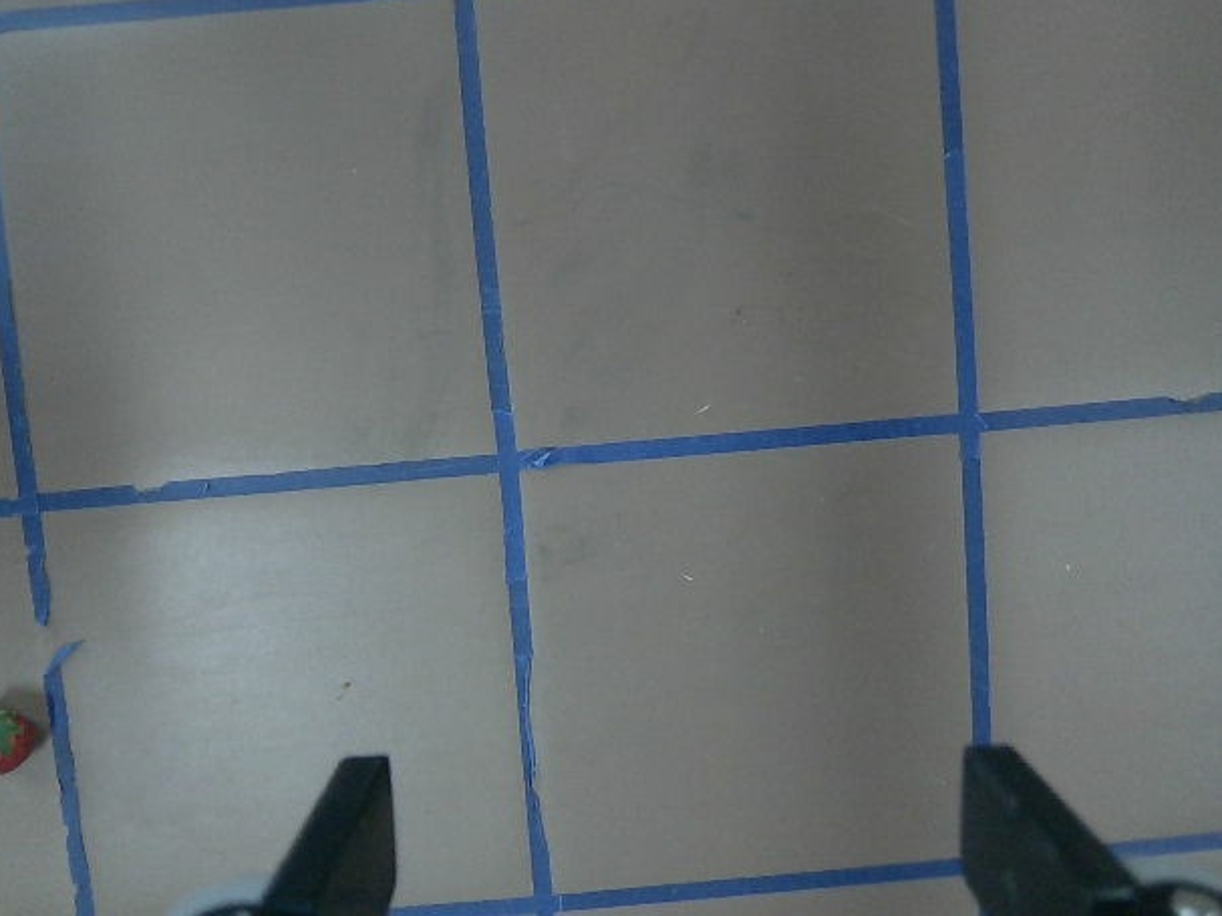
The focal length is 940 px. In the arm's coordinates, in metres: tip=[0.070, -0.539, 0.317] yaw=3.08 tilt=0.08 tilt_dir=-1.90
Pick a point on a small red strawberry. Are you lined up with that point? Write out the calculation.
Small red strawberry: pixel (1, 735)
Going straight down, the gripper lands at: (618, 533)
Gap right in the picture ~ -0.307 m
Gap up in the picture ~ -0.091 m
Picture right, in the arm's axes = (cos(yaw), sin(yaw)) = (cos(3.08), sin(3.08)) = (-0.998, 0.062)
Picture up, in the arm's axes = (-sin(yaw), cos(yaw)) = (-0.062, -0.998)
Move = gap right * picture right + gap up * picture up = -0.307 * (-0.998, 0.062) + (-0.091) * (-0.062, -0.998) = (0.312, 0.072) m
New position = tip + move = (0.070, -0.539) + (0.312, 0.072) = (0.382, -0.467) m
Length of the move = sqrt(0.312**2 + 0.072**2) = 0.320 m
Lined up (within 0.02 m)? 0.320 >= 0.02, so no
